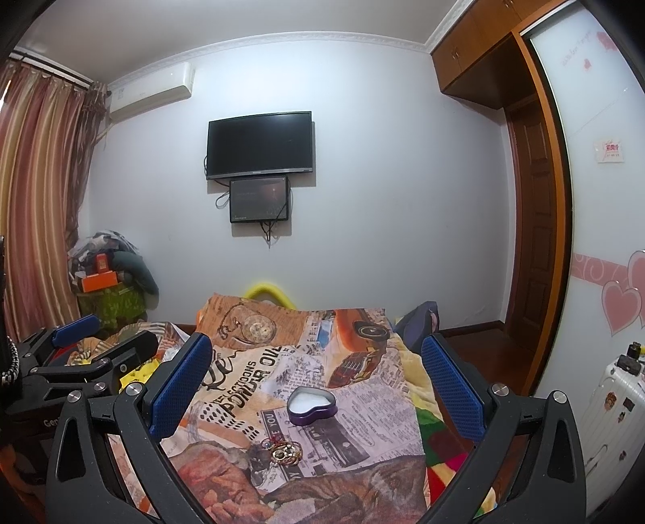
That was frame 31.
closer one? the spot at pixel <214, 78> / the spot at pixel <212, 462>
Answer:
the spot at pixel <212, 462>
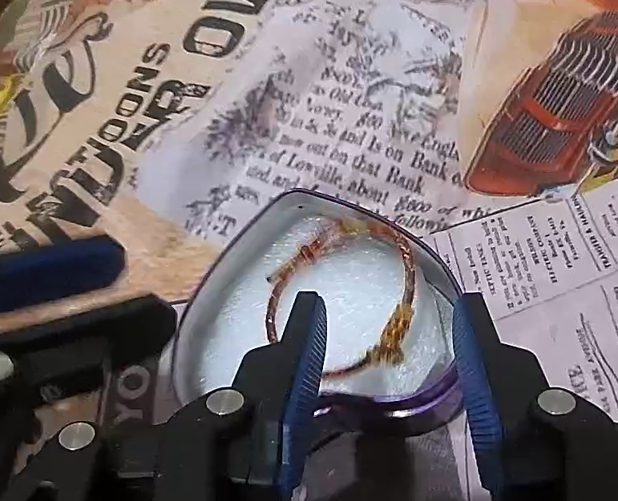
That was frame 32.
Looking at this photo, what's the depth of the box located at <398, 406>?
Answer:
approx. 14.0 cm
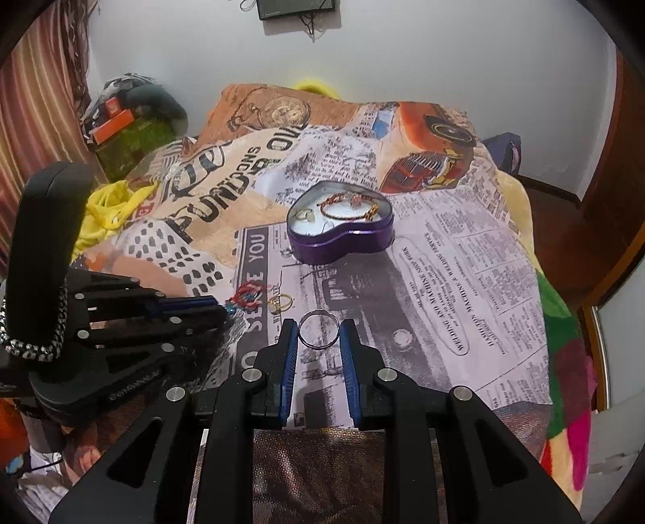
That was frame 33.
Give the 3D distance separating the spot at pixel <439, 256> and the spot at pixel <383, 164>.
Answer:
approx. 16.9 cm
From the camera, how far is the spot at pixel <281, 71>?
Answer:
approx. 107.0 cm
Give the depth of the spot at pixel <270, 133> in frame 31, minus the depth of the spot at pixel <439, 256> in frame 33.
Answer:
125.3 cm
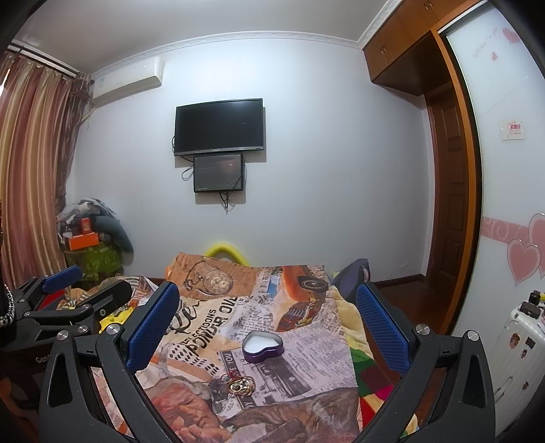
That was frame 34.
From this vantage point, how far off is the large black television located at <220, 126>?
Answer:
approx. 149.4 cm
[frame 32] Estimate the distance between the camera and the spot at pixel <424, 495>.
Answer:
approx. 14.3 cm
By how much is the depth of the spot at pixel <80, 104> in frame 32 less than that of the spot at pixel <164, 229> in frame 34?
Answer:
138.0 cm
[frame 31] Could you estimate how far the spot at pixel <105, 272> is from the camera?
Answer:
approx. 123.8 cm
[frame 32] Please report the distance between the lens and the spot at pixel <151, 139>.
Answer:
approx. 24.0 cm
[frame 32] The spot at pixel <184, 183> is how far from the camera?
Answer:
approx. 23.5 cm
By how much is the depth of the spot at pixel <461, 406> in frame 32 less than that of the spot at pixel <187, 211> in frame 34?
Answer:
150.7 cm
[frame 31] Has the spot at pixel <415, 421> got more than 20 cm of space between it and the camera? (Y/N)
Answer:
Y
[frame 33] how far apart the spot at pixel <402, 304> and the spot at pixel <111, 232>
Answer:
approx. 63.8 cm
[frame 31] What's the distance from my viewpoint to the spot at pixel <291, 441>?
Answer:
approx. 36.3 cm
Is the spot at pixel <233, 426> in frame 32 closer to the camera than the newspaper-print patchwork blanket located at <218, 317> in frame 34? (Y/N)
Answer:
Y
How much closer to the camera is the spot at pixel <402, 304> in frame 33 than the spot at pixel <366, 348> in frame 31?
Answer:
61.9 cm
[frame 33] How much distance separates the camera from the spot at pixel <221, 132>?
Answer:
approx. 52.8 cm
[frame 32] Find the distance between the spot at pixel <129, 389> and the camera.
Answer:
approx. 19.7 cm
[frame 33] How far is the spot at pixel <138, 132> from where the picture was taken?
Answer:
approx. 109.7 cm
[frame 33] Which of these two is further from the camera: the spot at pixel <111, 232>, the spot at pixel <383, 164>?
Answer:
the spot at pixel <111, 232>
